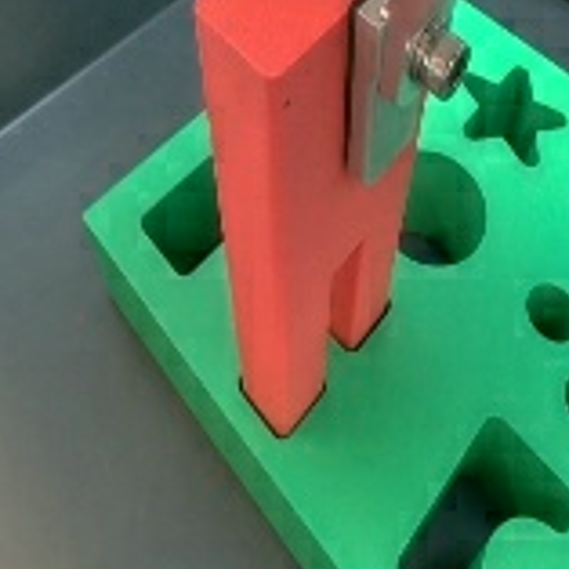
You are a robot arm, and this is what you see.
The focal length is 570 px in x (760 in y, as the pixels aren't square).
[INFO] depth of the bar at (291, 179): 12.6 cm.
[INFO] depth of the spot at pixel (491, 38): 31.1 cm.
[INFO] depth of the spot at pixel (505, 110): 31.2 cm.
[INFO] depth of the spot at pixel (385, 212): 17.7 cm.
[INFO] depth of the spot at pixel (418, 16): 10.9 cm.
